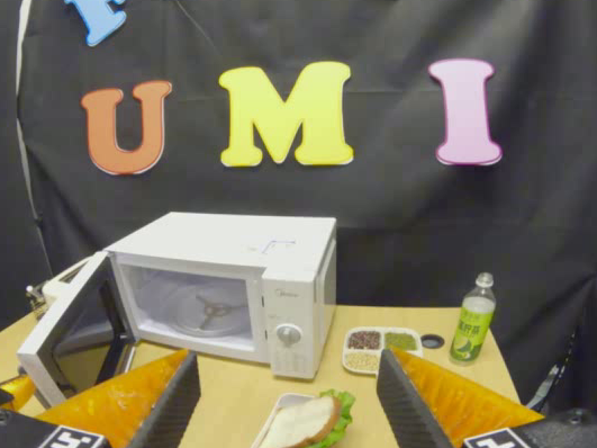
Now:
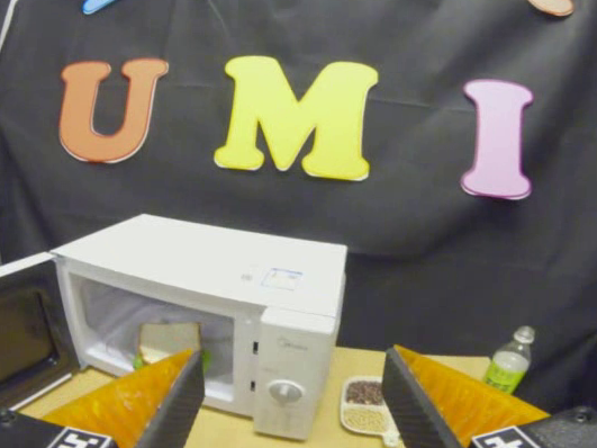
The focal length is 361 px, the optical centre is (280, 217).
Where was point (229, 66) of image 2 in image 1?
[222, 79]
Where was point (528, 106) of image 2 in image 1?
[491, 78]
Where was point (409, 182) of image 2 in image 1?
[390, 160]
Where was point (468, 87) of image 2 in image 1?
[432, 68]
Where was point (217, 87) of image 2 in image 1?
[215, 98]
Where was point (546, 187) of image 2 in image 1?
[517, 150]
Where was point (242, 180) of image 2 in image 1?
[247, 175]
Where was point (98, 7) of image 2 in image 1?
[99, 39]
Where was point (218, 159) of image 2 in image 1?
[224, 159]
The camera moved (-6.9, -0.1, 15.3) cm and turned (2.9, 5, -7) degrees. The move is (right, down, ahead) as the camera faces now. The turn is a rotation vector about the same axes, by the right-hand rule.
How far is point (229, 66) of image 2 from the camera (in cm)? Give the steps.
Same point in image 1: (222, 79)
Lens distortion: too large to triangulate
Depth ≈ 79.5 cm
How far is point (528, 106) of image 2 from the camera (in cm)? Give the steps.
Same point in image 1: (491, 78)
Lens distortion: too large to triangulate
Depth ≈ 65.5 cm
